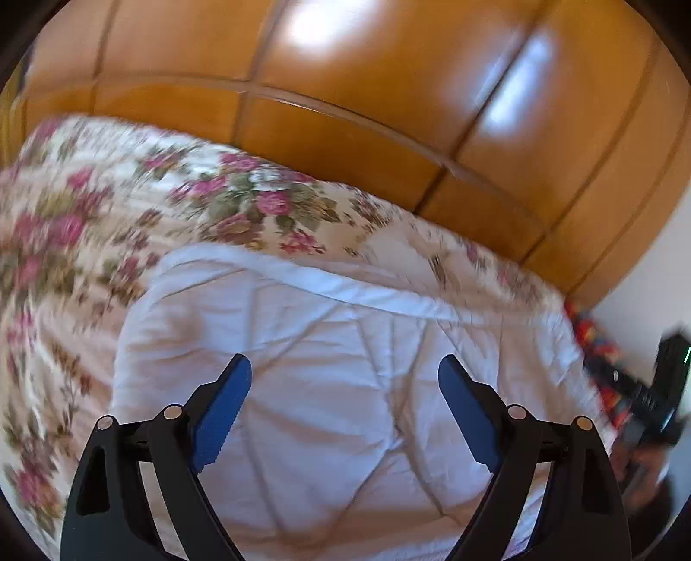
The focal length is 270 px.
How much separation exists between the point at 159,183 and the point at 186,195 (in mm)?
55

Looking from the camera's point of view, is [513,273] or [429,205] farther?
[513,273]

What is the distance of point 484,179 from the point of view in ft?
1.611

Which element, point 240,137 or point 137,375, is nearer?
point 137,375

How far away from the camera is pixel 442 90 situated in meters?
0.357

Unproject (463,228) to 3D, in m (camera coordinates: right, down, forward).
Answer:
(0.281, -0.146, 0.587)

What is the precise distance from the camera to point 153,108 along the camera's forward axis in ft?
1.046

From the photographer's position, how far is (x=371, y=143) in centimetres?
44.0

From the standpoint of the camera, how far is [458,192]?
51.7cm

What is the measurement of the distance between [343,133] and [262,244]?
27.1 cm

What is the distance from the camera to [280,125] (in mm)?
403

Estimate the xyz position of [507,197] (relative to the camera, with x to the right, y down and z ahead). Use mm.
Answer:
(382, -215, 523)

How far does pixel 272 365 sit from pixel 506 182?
23.51 inches

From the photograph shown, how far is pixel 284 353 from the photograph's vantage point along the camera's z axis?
21.3cm

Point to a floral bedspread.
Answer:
[87, 216]

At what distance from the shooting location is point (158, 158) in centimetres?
30.9

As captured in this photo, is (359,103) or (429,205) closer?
(359,103)

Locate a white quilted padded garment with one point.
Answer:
[328, 328]

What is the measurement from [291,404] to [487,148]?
56.1 centimetres
